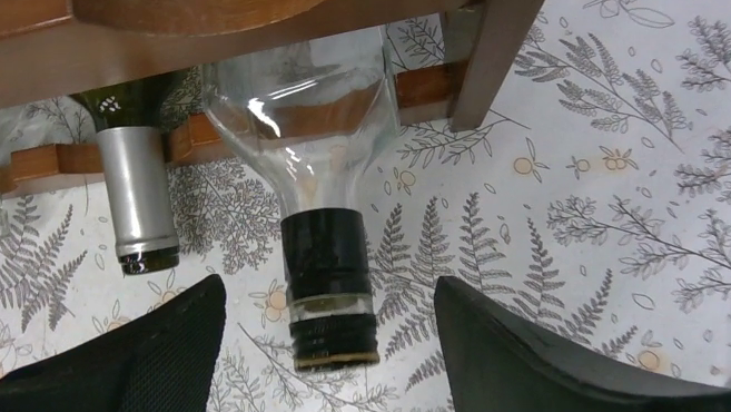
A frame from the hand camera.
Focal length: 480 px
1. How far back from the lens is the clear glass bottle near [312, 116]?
~6.7 inches
